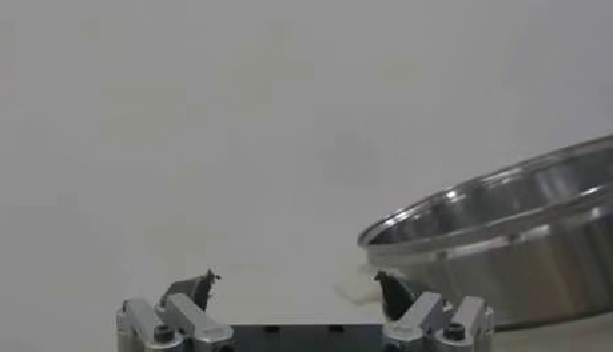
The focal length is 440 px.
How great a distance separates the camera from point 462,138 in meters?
0.716

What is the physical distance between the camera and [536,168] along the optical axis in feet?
1.690

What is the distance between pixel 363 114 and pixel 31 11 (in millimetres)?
535

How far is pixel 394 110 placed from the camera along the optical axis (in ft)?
2.302

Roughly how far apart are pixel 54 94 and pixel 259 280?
43.1 centimetres

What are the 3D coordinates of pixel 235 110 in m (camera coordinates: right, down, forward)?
(-0.111, -0.102, 0.677)

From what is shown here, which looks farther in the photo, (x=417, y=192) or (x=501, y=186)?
(x=417, y=192)

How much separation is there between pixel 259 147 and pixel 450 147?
30.2 centimetres

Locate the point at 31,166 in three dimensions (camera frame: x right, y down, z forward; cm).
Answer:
(-42.7, -1.6, 64.8)

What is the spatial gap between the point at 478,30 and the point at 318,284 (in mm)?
477

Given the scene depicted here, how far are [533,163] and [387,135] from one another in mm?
230

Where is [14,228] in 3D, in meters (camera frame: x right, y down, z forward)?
(-0.456, 0.082, 0.647)

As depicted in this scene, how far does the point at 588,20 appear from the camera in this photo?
0.720 metres

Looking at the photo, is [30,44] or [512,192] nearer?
[512,192]

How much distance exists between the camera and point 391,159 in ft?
2.300

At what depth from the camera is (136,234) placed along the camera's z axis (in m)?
0.668

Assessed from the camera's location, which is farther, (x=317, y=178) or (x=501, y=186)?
(x=317, y=178)

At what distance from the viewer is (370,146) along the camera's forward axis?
69.7 cm

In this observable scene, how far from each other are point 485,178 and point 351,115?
232mm

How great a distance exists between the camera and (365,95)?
69.6cm

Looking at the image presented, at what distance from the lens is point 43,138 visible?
649mm
